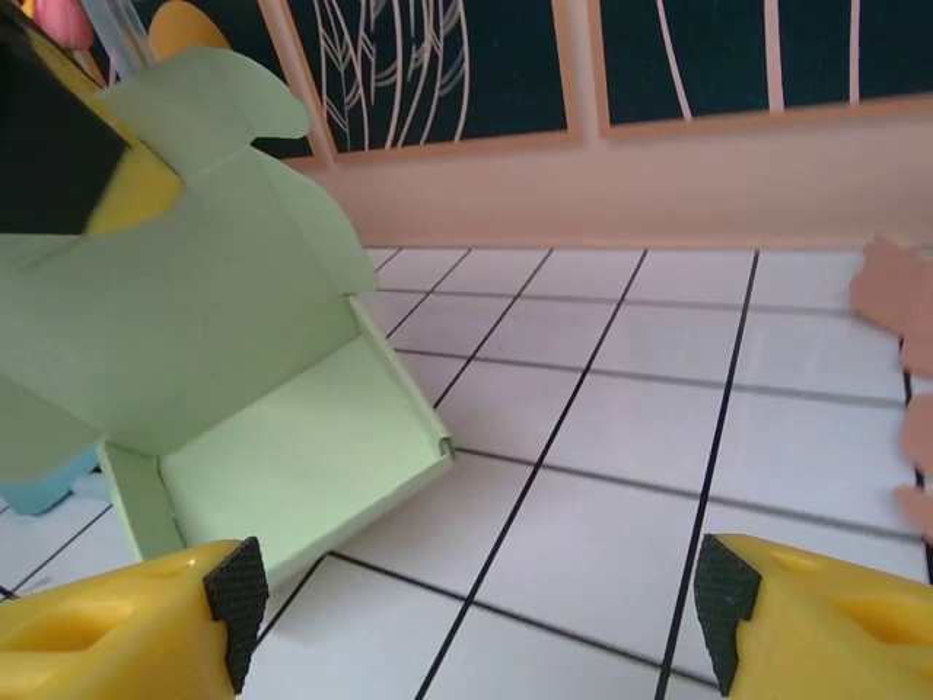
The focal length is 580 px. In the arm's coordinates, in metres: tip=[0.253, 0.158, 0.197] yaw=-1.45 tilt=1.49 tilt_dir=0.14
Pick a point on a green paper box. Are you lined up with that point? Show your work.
Green paper box: at (201, 339)
Spot straight below the gripper: below the picture
Gap right in the picture ≈ -0.155 m
Gap up in the picture ≈ 0.202 m
Picture right, in the arm's axes = (cos(yaw), sin(yaw)) = (cos(-1.45), sin(-1.45)) = (0.121, -0.993)
Picture up, in the arm's axes = (-sin(yaw), cos(yaw)) = (0.993, 0.121)
Move = gap right × picture right + gap up × picture up = -0.155 × (0.121, -0.993) + 0.202 × (0.993, 0.121) = (0.182, 0.178) m
Goal = tip + move = (0.253, 0.158) + (0.182, 0.178) = (0.435, 0.336) m
Length of the move = √(0.182² + 0.178²) = 0.255 m
Lined up (within 0.02 m)? 0.255 ≥ 0.02, so no
